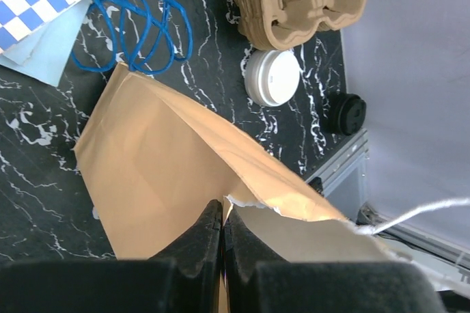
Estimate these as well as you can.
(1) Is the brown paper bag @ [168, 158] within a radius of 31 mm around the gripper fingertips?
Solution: no
